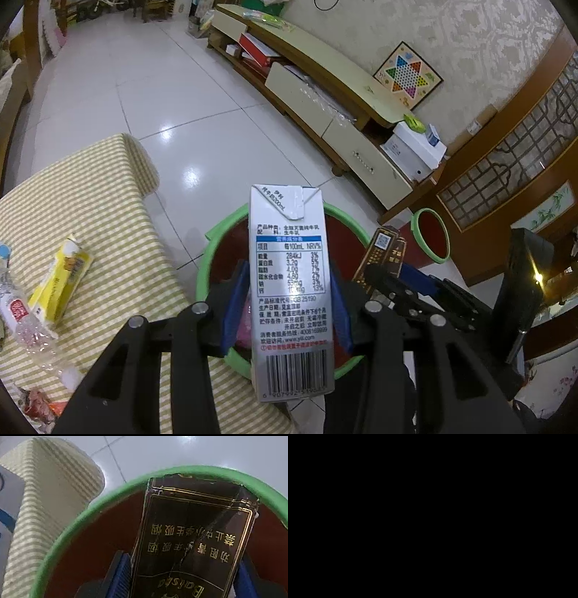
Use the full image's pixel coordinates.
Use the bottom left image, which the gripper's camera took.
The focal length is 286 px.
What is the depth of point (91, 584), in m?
0.095
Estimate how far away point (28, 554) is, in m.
0.291
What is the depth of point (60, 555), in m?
0.250
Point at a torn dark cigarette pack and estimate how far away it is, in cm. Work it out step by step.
Pixel: (194, 543)
Endpoints: (133, 548), (237, 573)
Size in pixels = √((237 − 133)² + (573 − 548)²) = 107 px
Real size ≈ 4.3 cm
Distance from the camera = focal length × real size / size in pixels = 286 × 4.3 / 107 = 11.5 cm
